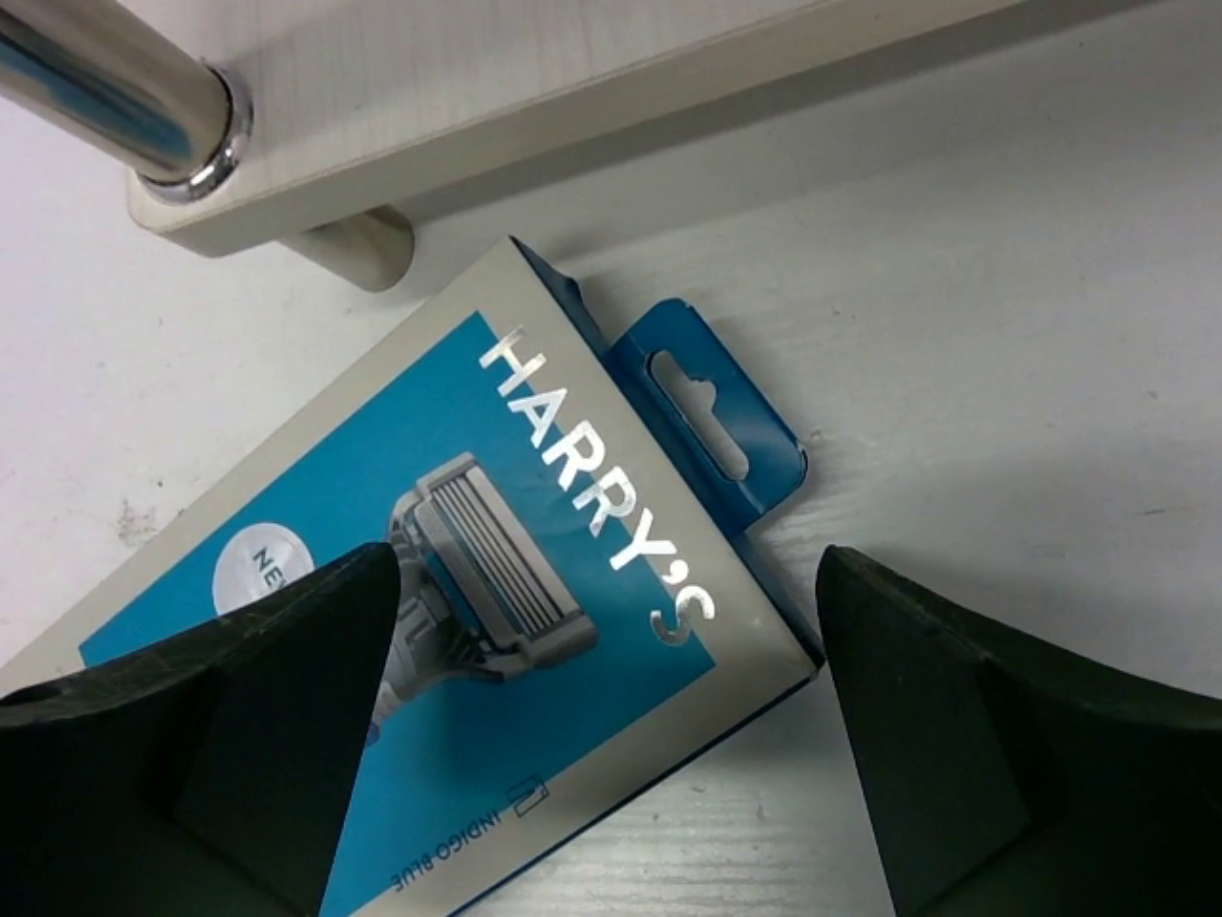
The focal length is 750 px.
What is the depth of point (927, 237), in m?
0.171
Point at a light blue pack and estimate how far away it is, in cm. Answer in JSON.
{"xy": [596, 625], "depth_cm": 14.7}
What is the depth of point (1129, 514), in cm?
15.1
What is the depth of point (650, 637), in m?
0.143
